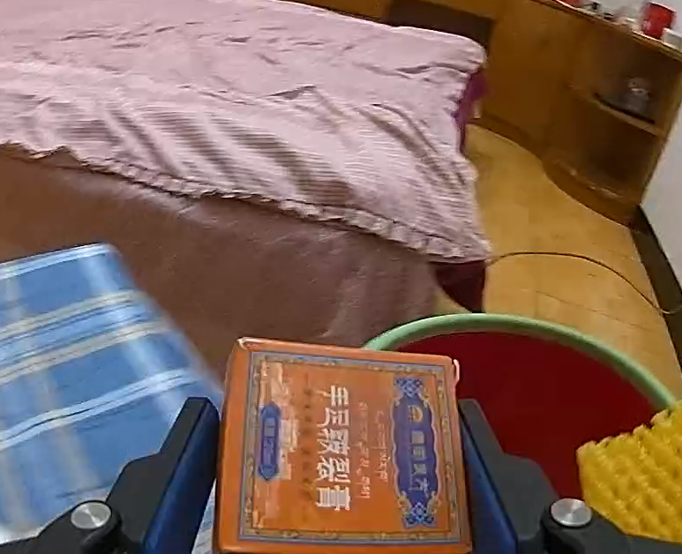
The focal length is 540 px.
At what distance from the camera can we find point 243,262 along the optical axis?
28.19 inches

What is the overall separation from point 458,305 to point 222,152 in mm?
407

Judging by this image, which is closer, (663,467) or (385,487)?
(385,487)

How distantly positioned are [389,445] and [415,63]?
1391 millimetres

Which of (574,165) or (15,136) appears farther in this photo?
(574,165)

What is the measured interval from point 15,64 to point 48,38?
1.090 feet

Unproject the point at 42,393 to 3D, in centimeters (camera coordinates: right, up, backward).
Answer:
(-17.2, -6.8, -27.5)

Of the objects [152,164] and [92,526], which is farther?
[152,164]

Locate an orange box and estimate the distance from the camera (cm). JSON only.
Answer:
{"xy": [343, 460], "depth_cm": 9.7}

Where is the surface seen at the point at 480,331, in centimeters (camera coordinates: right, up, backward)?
(9.9, -3.8, -37.5)

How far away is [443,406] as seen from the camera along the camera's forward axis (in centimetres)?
10.7

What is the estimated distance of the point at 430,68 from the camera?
1364 mm

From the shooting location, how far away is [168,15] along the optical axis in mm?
1529

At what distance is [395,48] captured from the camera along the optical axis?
60.63 inches

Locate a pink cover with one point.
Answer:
[134, 77]

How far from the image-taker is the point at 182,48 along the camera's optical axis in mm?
1190

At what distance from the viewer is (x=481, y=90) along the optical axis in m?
2.105

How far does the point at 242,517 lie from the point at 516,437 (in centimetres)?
36.9

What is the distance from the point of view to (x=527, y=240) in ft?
6.047
